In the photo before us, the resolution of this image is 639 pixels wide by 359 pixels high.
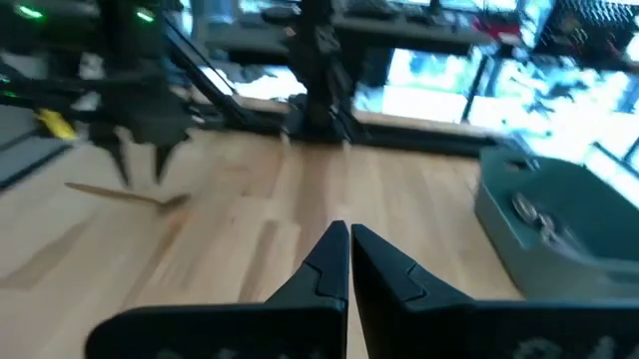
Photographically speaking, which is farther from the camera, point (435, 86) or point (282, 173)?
point (435, 86)

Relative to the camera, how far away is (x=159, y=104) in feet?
1.04

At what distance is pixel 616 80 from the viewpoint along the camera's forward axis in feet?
9.55

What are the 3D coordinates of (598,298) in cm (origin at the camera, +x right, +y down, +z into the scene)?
(26.5, 11.5, 31.0)

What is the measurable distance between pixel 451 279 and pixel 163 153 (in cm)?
36.6

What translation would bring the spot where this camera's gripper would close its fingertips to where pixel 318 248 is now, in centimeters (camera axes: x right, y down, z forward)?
(-1.2, -0.1, -2.7)

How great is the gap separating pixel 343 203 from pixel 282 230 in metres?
0.10

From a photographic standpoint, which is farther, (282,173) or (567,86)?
(567,86)

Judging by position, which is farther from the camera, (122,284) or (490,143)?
(490,143)

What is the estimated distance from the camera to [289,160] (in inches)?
20.51

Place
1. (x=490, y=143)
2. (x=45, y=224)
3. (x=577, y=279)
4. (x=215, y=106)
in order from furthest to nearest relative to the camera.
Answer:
(x=490, y=143) → (x=215, y=106) → (x=45, y=224) → (x=577, y=279)

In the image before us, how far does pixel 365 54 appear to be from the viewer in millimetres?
912

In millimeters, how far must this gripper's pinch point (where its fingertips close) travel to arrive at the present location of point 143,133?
273

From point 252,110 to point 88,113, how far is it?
33.1 cm

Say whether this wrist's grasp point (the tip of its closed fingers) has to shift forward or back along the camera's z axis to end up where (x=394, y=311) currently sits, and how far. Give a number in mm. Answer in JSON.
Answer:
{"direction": "back", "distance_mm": 46}

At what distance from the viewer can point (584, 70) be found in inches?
78.39

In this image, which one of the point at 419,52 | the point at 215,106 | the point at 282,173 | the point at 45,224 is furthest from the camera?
the point at 419,52

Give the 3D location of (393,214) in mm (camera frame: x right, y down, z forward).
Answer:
(91, 46, 430)

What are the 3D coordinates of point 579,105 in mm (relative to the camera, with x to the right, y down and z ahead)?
(2446, -722, 3073)

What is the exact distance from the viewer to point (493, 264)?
14.60 inches

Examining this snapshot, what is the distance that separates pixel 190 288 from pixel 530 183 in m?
0.46

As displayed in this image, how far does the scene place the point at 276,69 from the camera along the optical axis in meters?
0.91

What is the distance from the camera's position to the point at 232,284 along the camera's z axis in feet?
1.03

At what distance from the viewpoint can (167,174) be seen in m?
0.46

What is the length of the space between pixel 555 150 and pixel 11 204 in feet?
11.28

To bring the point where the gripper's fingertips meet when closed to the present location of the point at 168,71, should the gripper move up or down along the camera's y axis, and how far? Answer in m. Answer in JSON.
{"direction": "up", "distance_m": 0.134}

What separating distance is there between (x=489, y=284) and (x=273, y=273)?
23.2cm
